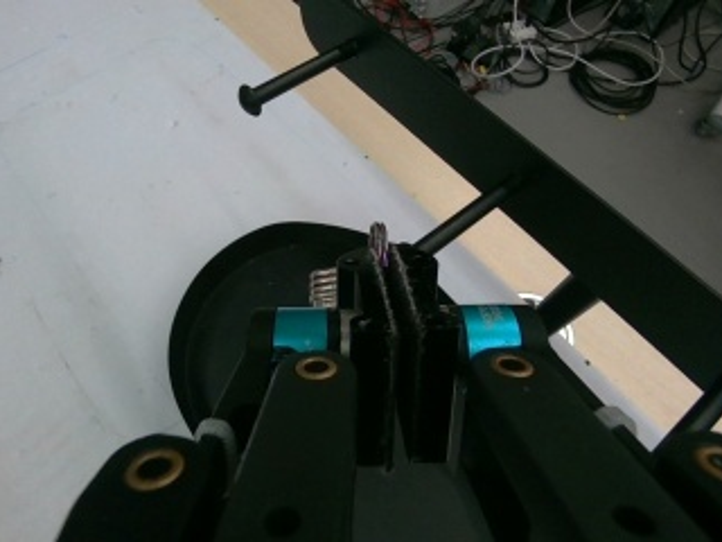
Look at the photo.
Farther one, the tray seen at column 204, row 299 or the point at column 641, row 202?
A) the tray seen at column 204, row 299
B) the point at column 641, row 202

B

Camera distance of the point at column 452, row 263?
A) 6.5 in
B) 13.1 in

B

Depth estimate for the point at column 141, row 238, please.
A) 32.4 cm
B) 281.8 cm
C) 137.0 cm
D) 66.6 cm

A

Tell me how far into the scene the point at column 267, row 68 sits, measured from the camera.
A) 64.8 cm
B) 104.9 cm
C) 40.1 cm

C

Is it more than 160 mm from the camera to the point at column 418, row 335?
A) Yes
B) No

B

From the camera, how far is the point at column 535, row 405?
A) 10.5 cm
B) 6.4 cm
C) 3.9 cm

B

